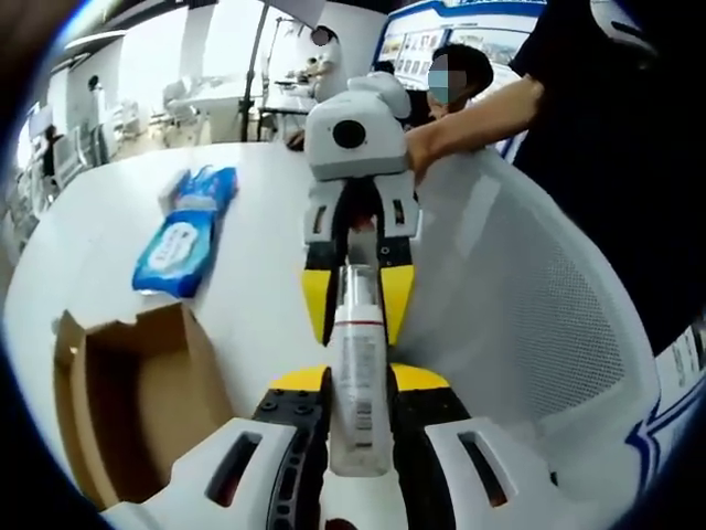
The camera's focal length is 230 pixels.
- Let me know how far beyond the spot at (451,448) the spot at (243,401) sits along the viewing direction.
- About 16 cm.
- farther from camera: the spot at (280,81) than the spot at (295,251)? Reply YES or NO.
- YES.
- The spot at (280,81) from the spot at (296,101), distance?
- About 92 cm.
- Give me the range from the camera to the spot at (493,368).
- About 22 cm.
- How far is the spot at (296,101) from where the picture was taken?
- About 80 cm.
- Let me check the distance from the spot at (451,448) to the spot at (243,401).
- About 24 cm.
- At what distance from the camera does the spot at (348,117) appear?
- About 13 cm.
